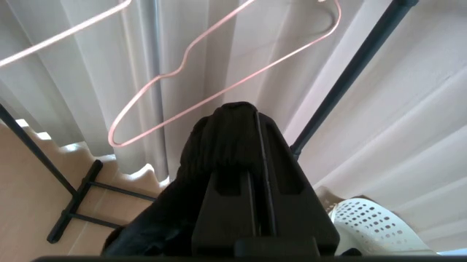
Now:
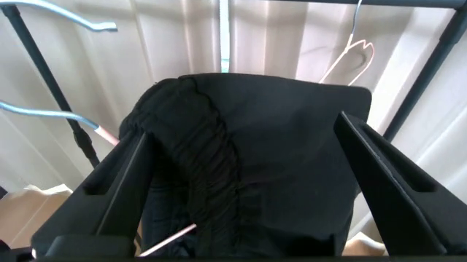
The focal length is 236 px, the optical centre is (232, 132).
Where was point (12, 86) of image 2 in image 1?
out of view
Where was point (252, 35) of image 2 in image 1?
out of view
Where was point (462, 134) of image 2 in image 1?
[412, 129]
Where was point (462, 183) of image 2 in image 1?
[400, 177]
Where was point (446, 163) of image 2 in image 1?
[390, 156]
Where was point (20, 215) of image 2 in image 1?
out of view
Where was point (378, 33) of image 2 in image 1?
out of view
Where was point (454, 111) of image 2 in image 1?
[410, 103]
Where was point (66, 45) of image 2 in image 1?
out of view
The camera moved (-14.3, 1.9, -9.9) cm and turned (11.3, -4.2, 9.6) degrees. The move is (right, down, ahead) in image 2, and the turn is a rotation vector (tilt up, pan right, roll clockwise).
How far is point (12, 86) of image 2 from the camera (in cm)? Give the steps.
In image 1: out of view, so can't triangulate
Depth: about 69.2 cm
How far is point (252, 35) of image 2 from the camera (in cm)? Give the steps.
In image 1: out of view, so can't triangulate
Depth: about 54.5 cm
